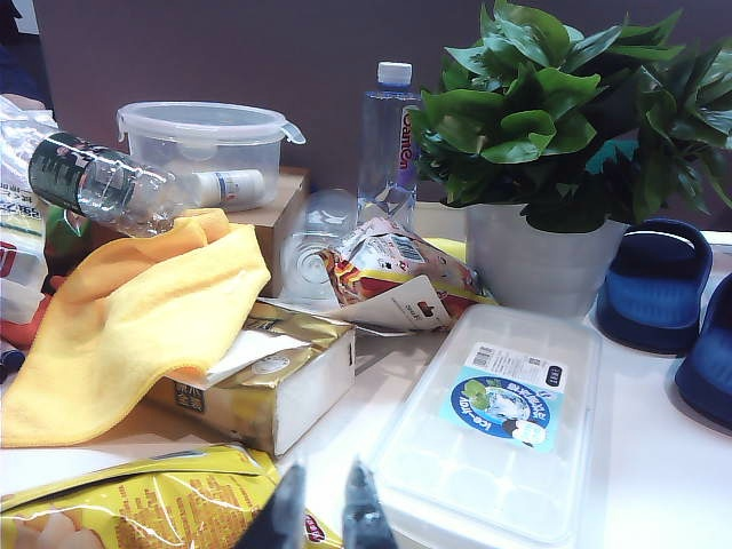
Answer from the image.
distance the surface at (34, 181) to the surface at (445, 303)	360 mm
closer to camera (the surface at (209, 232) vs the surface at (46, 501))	The surface at (46, 501)
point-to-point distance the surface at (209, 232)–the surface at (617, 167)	334 mm
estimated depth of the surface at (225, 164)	496 mm
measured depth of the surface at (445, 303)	452 mm
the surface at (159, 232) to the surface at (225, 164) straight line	98 mm
